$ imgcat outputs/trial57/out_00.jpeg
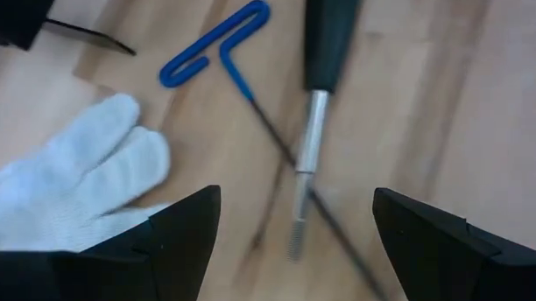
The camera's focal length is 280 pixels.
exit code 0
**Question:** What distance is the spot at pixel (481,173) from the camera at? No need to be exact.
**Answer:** About 121 millimeters.

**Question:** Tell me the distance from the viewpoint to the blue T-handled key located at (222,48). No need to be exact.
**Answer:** Its depth is about 168 millimeters.

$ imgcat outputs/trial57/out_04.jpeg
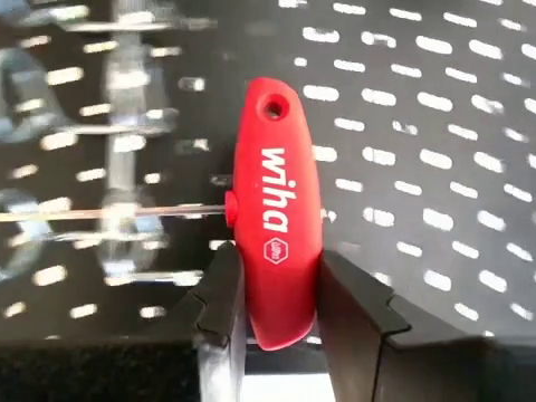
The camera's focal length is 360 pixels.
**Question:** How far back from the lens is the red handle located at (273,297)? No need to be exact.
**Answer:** Around 94 millimeters.

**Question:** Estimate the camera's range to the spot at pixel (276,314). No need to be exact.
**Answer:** The camera is 95 millimeters from the spot at pixel (276,314).

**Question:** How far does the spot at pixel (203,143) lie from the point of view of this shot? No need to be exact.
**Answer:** I'd estimate 142 millimeters.

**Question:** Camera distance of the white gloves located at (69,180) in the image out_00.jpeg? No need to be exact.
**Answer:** Somewhere near 168 millimeters.

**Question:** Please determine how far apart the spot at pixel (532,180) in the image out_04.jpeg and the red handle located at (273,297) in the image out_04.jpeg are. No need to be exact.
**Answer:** Estimated: 138 millimeters.

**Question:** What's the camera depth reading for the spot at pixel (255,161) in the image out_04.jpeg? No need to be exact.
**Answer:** That's 97 millimeters.

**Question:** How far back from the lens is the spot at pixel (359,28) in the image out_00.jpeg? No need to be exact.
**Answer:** Roughly 151 millimeters from the viewpoint.

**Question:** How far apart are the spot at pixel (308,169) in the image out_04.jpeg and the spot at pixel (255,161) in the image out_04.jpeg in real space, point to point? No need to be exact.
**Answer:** 15 millimeters

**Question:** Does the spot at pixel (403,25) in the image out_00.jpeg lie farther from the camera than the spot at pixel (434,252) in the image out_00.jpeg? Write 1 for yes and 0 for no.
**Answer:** 1

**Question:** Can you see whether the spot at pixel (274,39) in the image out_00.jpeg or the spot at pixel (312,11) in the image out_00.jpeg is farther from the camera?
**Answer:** Looks like the spot at pixel (274,39) in the image out_00.jpeg.

